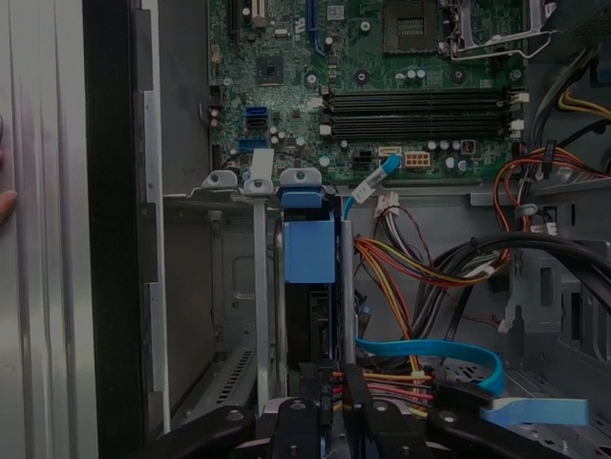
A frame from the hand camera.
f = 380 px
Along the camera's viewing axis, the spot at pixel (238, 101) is 29.9 centimeters out.
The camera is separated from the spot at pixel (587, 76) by 29.9 centimeters.
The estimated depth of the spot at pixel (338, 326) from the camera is 17.0 centimeters.
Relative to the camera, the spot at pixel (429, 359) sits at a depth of 29.8 centimeters.
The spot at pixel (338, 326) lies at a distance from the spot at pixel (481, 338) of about 20.1 centimeters.
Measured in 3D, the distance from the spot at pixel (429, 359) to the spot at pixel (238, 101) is 25.4 centimeters.
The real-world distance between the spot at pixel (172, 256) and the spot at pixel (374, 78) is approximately 20.3 centimeters.
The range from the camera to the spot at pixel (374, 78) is 29.6 centimeters.
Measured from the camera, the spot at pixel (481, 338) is 31.4 centimeters away.
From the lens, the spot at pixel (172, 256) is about 22.3 centimeters away.
